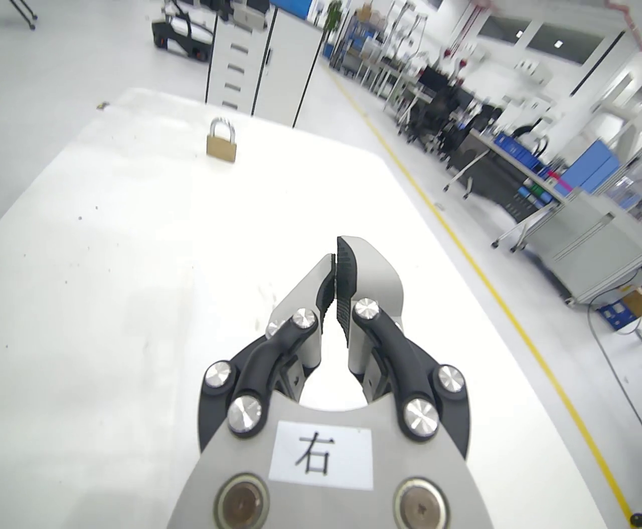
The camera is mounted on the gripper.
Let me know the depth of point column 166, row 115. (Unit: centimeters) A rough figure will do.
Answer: 45 centimeters.
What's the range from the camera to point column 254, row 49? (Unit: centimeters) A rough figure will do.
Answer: 171 centimeters.
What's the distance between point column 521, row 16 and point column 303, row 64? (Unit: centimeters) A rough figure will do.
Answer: 622 centimeters.
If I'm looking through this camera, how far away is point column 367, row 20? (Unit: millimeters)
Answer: 4601 millimeters.
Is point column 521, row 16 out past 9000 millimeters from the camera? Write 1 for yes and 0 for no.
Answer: 0
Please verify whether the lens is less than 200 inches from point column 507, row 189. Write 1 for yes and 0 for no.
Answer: 1
